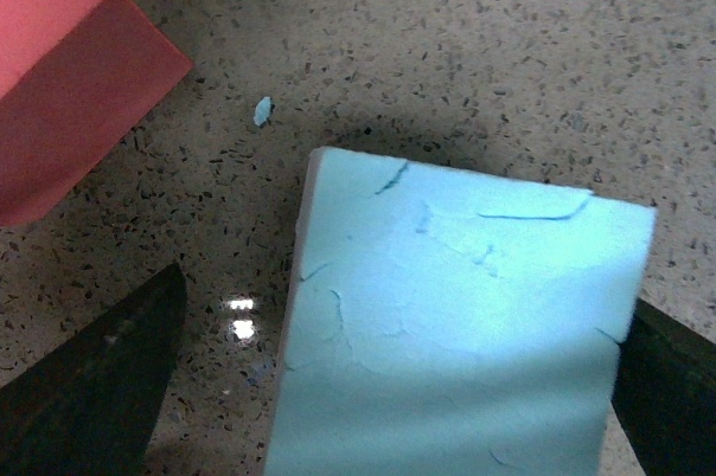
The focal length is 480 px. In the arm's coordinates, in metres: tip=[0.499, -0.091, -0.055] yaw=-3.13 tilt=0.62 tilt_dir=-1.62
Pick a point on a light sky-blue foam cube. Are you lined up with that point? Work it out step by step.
Light sky-blue foam cube: pixel (455, 322)
Where the gripper would land if lowered vertically: (383, 284)
Gap right in the picture ≈ 0.009 m
Gap up in the picture ≈ -0.004 m
Picture right, in the arm's axes = (cos(yaw), sin(yaw)) = (cos(-3.13), sin(-3.13)) = (-1.000, -0.012)
Picture up, in the arm's axes = (-sin(yaw), cos(yaw)) = (0.012, -1.000)
Move = gap right × picture right + gap up × picture up = 0.009 × (-1.000, -0.012) + (-0.004) × (0.012, -1.000) = (-0.009, 0.004) m
Target = tip + move = (0.499, -0.091) + (-0.009, 0.004) = (0.490, -0.087) m
Length of the move = √((-0.009)² + 0.004²) = 0.010 m
Lined up (within 0.02 m)? 0.010 < 0.02, so yes
